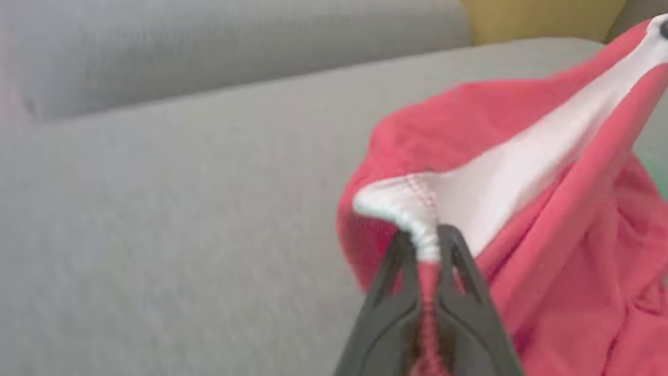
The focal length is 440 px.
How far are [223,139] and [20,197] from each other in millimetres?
106

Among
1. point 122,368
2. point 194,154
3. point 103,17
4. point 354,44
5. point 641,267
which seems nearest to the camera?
point 122,368

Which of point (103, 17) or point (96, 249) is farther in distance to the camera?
point (103, 17)

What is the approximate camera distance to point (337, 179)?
0.277 metres

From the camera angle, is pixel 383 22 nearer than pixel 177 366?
No

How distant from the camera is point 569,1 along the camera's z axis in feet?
2.320

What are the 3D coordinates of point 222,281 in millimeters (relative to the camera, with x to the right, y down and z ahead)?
(-50, 44, 217)

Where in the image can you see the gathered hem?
(424,242)

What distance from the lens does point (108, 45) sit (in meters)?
0.475

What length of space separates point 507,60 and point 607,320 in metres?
0.331

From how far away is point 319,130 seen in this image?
0.317 m

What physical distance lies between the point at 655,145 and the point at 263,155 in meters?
0.348

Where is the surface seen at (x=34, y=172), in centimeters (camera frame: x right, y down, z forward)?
(-15.9, -0.8, 26.9)

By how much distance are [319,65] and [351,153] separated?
1.071ft

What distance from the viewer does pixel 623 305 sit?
8.58 inches

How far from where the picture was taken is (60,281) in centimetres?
21.4

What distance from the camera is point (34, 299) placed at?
0.207 meters

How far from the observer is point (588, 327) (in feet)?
0.680
